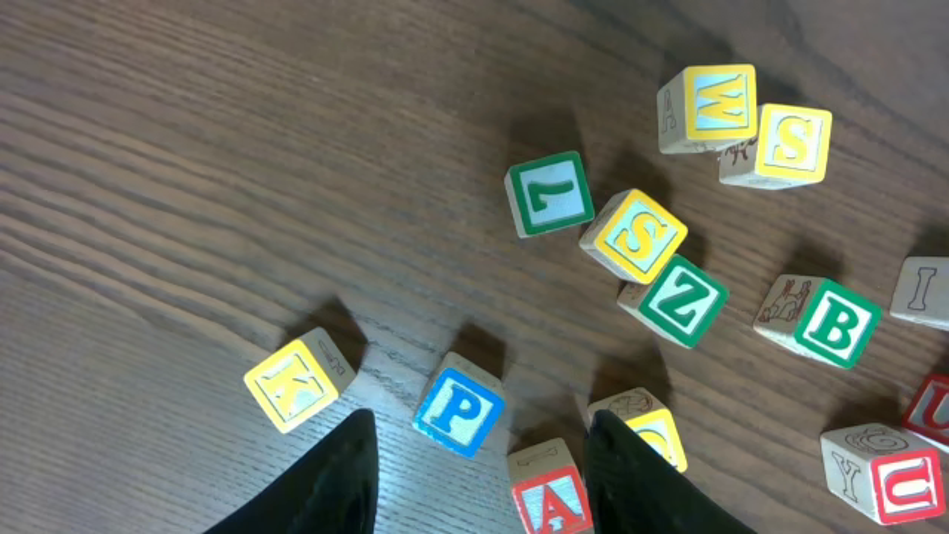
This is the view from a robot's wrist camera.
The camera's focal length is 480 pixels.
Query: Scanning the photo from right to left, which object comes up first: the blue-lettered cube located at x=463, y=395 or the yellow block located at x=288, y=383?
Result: the blue-lettered cube
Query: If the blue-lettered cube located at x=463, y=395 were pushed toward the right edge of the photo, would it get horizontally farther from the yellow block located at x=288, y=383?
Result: yes
